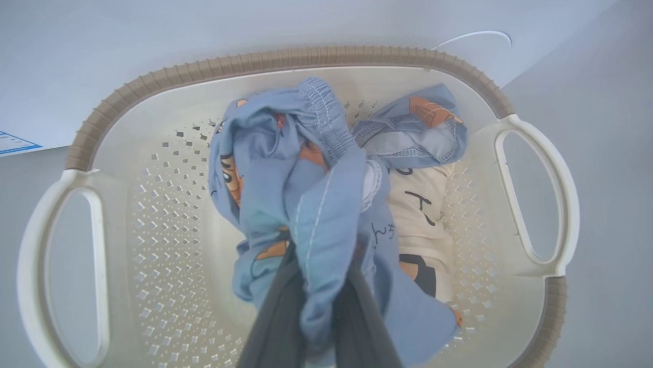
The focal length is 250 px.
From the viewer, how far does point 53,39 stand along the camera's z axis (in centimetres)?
11.4

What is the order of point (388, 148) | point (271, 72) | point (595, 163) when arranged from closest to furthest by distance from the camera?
point (271, 72) < point (388, 148) < point (595, 163)

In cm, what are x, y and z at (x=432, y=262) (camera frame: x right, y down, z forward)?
(8.8, 6.7, 20.7)

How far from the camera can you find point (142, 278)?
0.16 m

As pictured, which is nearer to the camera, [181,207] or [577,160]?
[181,207]

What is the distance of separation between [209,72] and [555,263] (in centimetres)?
26.2

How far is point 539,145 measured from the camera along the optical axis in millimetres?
170

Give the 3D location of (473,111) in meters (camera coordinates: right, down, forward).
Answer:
(0.119, -0.056, 0.201)

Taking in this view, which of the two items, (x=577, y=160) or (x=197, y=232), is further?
(x=577, y=160)

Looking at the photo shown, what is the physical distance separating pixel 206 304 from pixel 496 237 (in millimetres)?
248

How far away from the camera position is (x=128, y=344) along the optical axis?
0.453 feet

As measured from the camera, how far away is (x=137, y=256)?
16.1 cm

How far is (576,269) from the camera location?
0.970ft

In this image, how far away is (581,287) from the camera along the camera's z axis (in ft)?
0.95

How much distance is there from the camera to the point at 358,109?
0.21 meters

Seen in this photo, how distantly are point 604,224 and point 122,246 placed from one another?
20.28 inches

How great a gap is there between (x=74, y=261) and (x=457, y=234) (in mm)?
411

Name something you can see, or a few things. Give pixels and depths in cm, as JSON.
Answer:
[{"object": "basket", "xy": [285, 58], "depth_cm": 16.0}]
